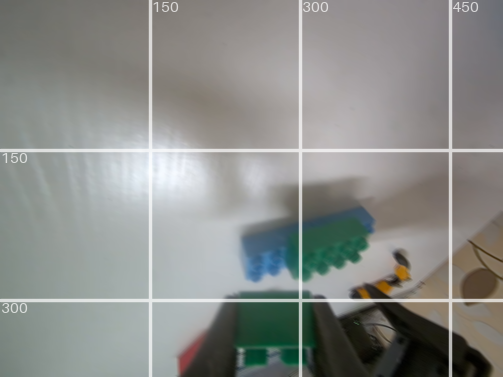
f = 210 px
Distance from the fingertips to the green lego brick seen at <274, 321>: 1.6 centimetres.
